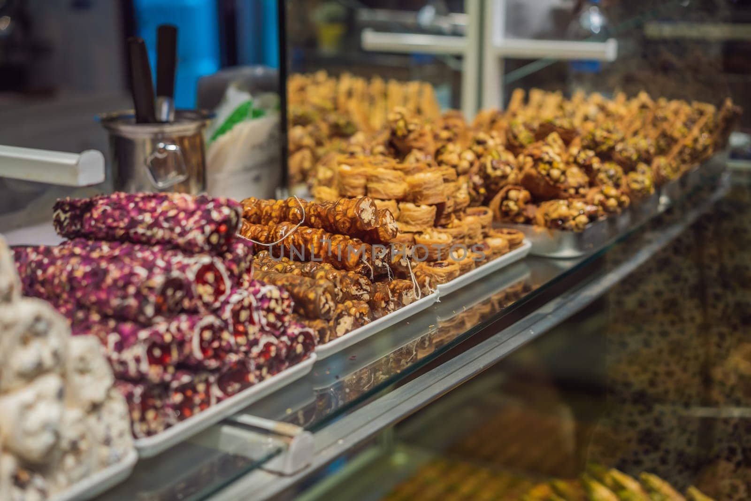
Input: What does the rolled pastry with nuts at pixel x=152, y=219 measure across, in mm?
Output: My estimate is 42 millimeters.
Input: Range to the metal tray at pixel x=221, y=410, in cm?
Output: The metal tray at pixel x=221, y=410 sits about 97.9 centimeters away.
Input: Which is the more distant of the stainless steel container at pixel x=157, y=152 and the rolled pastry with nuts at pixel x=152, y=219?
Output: The farther one is the stainless steel container.
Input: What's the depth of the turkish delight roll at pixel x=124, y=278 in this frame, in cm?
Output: Estimated at 94.9 centimeters.
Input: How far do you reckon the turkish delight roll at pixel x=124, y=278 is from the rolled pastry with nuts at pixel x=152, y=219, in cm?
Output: Looks like 8.0 centimeters.
